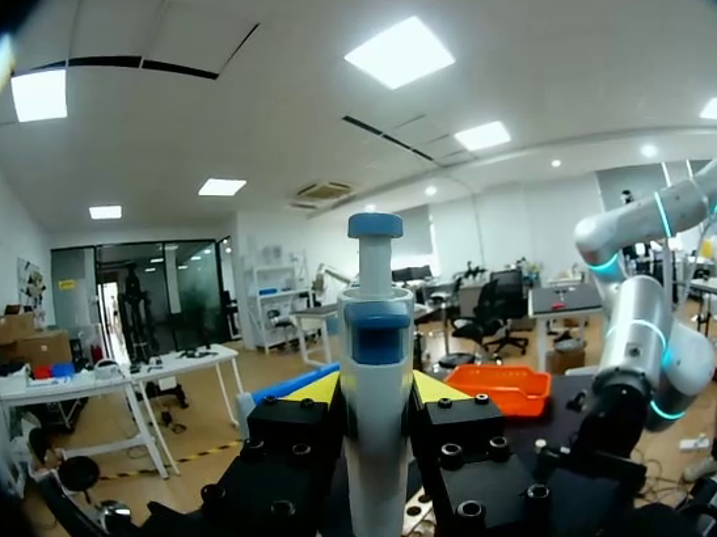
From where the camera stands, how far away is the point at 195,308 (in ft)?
17.15

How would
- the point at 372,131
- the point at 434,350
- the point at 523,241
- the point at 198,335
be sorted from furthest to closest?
the point at 198,335 → the point at 523,241 → the point at 434,350 → the point at 372,131

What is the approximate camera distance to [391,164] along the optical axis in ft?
12.36

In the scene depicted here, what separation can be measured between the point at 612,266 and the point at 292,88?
2.27 m

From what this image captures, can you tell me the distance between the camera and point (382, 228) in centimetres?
8.5

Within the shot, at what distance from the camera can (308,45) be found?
1.36 meters

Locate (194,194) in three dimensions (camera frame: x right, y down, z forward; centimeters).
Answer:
(-252.4, -112.9, 363.7)

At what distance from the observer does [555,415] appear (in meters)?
0.50

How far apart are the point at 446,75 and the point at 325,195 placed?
10.997ft

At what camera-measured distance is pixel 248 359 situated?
13.499 ft

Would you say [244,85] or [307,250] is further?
[307,250]

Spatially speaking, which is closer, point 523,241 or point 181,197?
point 181,197

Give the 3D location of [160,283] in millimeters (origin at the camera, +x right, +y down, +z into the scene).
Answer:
(-4074, 302, 4668)

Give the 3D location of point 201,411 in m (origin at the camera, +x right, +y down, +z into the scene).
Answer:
(-1.605, 1.433, 2.209)

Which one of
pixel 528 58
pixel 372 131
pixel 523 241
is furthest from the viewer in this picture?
pixel 523 241

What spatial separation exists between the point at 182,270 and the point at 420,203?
5.36 metres

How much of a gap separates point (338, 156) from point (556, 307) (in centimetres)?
291.6

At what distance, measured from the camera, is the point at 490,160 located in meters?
3.48

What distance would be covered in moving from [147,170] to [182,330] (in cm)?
362.3

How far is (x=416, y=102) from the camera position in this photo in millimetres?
2204

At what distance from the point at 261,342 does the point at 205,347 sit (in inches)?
117.68

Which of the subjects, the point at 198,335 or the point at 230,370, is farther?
the point at 198,335

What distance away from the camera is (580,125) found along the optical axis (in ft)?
7.39
